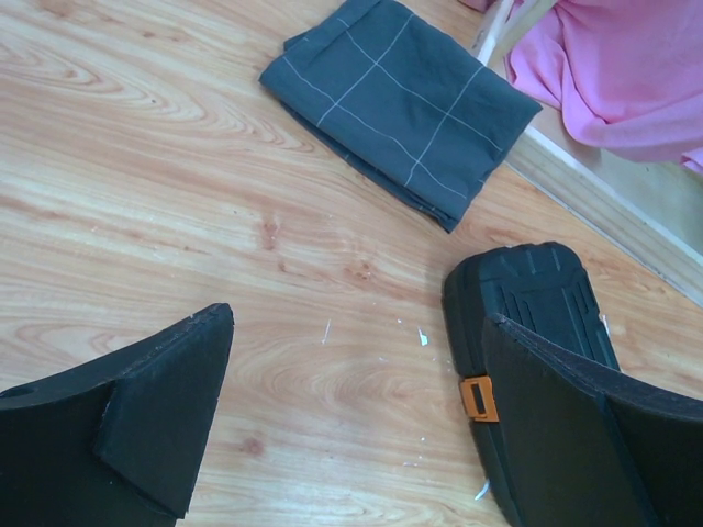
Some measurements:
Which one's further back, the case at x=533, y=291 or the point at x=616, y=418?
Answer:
the case at x=533, y=291
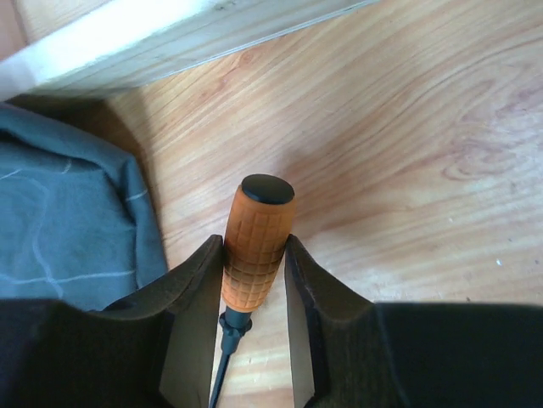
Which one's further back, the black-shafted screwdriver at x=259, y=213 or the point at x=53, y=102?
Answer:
the point at x=53, y=102
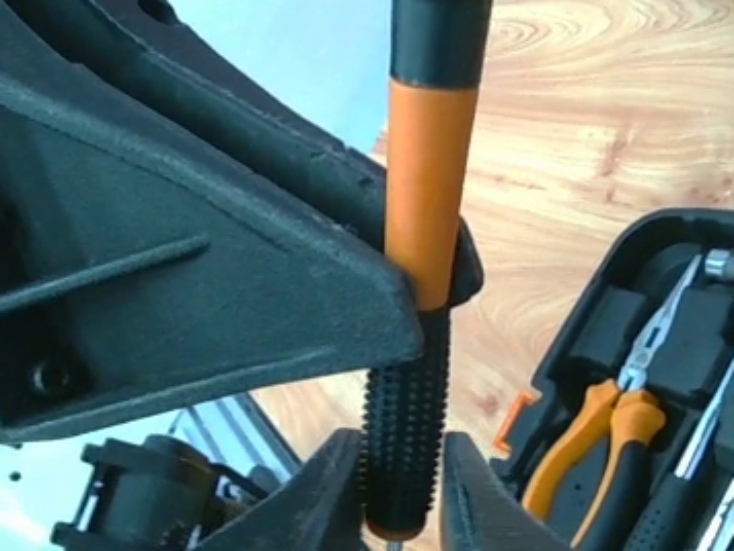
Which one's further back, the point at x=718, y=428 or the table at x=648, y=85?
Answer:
the table at x=648, y=85
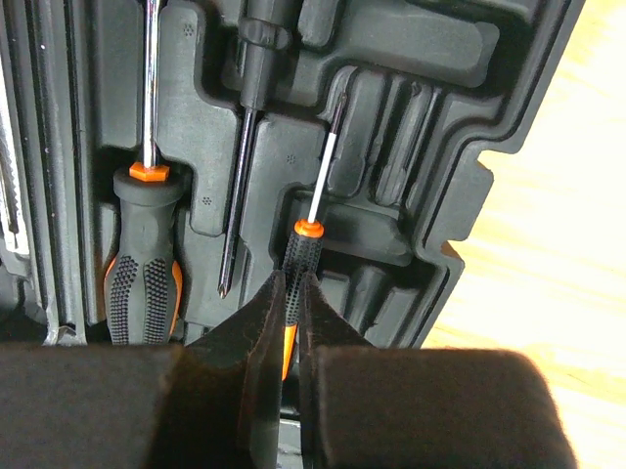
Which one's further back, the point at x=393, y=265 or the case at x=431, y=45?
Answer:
the point at x=393, y=265
